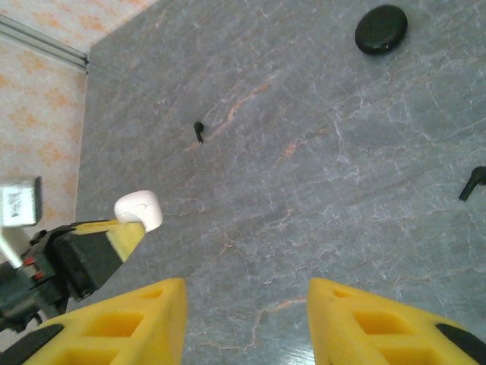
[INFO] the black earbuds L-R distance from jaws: left by 71 mm
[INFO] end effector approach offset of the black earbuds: 369 mm
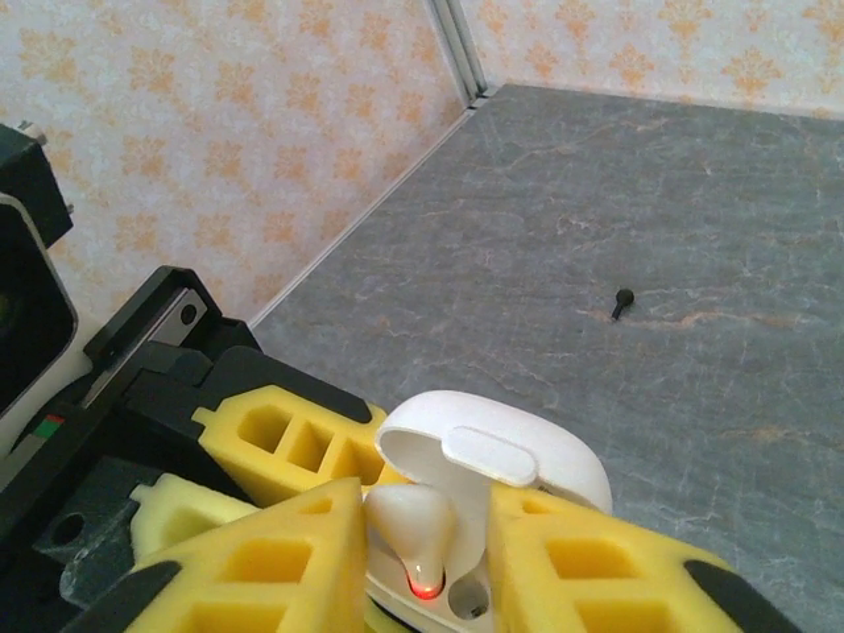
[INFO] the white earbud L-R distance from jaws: left by 3 mm
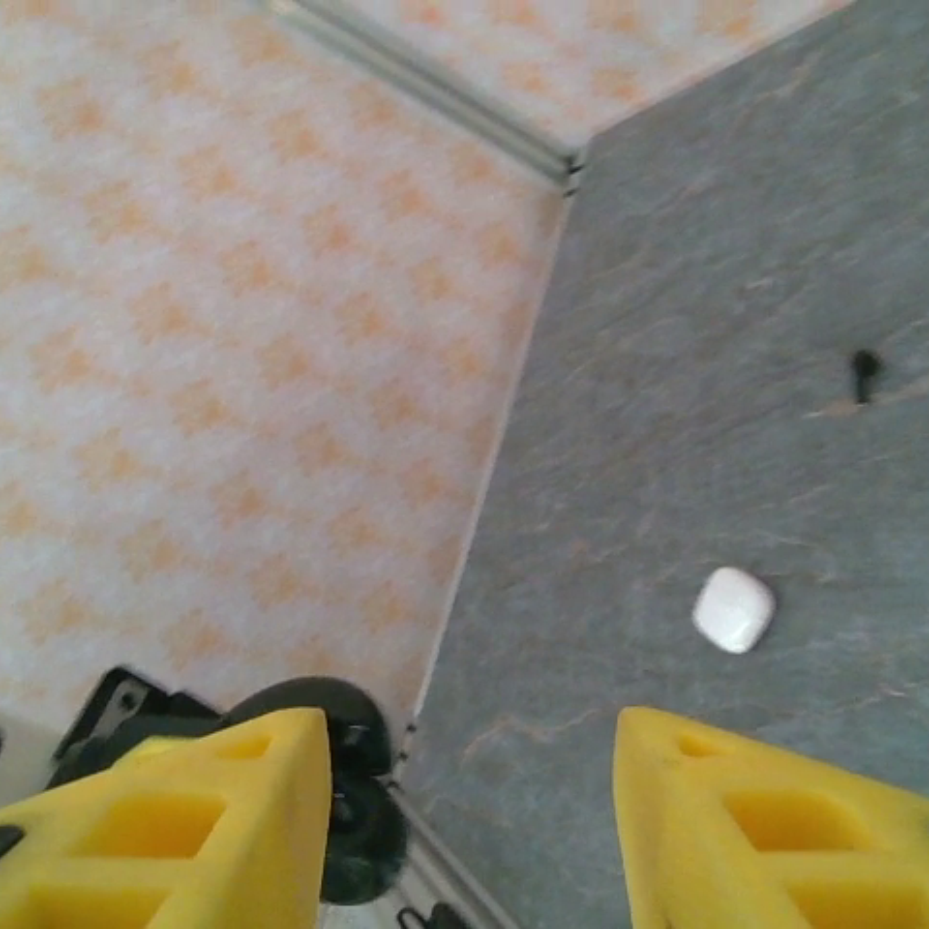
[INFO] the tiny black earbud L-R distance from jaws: right by 227 mm
